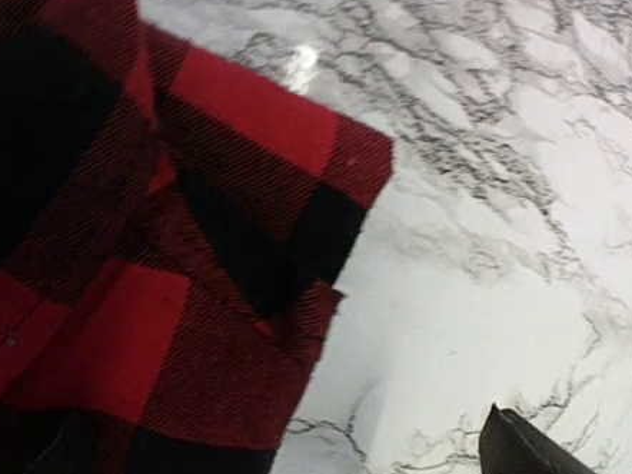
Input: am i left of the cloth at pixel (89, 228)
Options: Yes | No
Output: No
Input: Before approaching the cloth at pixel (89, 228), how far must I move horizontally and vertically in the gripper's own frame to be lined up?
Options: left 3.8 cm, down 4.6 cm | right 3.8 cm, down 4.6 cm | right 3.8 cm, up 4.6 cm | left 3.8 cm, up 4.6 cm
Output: left 3.8 cm, up 4.6 cm
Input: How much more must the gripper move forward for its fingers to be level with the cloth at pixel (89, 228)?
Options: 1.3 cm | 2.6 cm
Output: 1.3 cm
